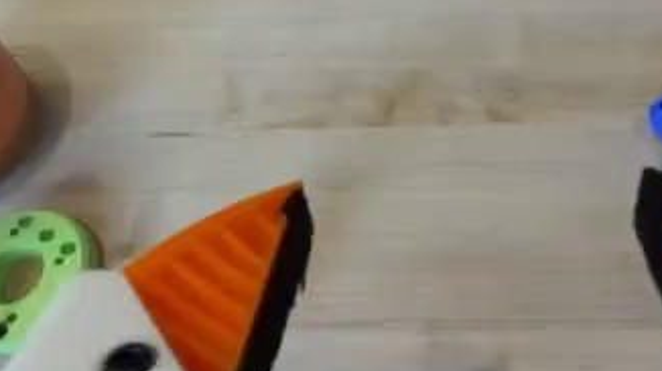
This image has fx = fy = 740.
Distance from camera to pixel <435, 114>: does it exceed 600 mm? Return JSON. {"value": false}
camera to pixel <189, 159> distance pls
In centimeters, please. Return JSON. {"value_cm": 52.7}
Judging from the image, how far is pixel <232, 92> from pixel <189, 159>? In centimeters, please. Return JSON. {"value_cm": 5.7}
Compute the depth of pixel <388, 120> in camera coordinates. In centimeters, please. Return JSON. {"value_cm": 50.4}
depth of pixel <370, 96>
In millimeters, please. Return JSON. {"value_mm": 516}
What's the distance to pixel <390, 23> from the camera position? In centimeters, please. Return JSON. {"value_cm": 54.1}
